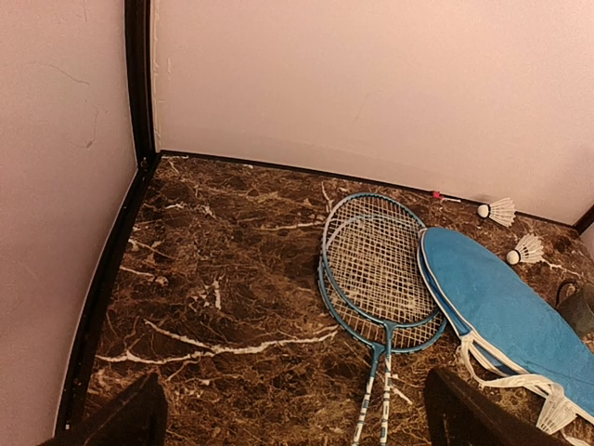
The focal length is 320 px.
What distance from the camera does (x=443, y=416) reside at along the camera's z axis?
7.6 cm

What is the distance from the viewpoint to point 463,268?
426 millimetres

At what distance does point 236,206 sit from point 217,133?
0.150 metres

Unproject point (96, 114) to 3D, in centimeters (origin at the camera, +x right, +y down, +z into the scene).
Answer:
(-24.4, -13.9, 33.8)

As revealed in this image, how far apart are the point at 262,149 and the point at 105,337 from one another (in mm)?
396

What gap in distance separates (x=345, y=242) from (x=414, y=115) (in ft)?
0.830

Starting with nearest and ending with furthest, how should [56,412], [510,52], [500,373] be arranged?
[56,412] → [500,373] → [510,52]

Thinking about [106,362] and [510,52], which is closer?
[106,362]

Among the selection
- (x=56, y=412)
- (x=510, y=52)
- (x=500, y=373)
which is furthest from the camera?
(x=510, y=52)

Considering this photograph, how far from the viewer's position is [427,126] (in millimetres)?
513

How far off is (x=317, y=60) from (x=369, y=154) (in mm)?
203

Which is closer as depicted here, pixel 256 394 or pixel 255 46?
pixel 256 394

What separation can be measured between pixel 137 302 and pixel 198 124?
0.316 meters

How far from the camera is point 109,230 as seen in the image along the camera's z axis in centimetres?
43.5

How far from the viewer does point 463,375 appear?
0.353 metres

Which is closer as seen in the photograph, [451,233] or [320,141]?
[451,233]

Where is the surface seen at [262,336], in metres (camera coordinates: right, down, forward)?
(-0.031, 0.128, 0.348)

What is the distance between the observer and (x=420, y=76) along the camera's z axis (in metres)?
0.443

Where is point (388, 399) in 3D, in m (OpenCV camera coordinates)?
(0.114, 0.201, 0.317)

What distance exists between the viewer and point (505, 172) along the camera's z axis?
22.90 inches

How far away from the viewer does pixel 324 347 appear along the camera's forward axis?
1.163ft

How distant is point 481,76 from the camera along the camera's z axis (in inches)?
16.96

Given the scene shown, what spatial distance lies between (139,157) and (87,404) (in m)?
0.416
